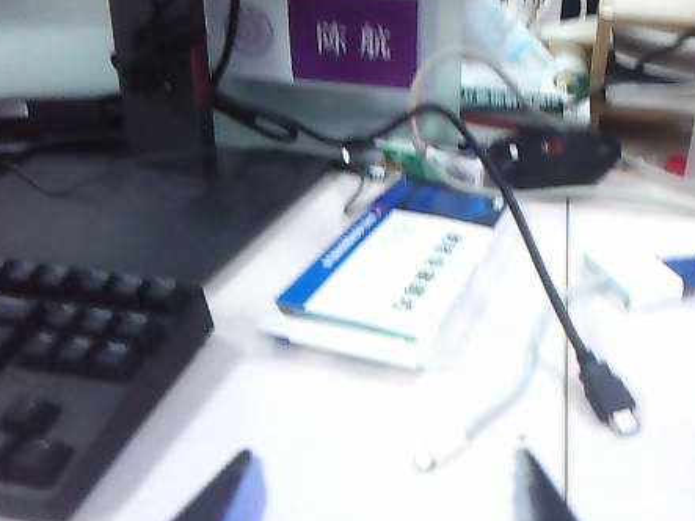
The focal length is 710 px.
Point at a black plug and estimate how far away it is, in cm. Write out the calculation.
Position in the image: (606, 391)
Opposite edges: (581, 356), (633, 433)
Size in the image = √((633 - 581)² + (433 - 356)²) = 93 px
Physical size ≈ 4.6 cm
Distance = focal length · physical size / size in the image = 710 · 4.6 / 93 = 35.1 cm
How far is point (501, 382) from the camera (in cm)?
39.2
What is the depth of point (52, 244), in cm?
49.7
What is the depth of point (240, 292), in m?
0.472
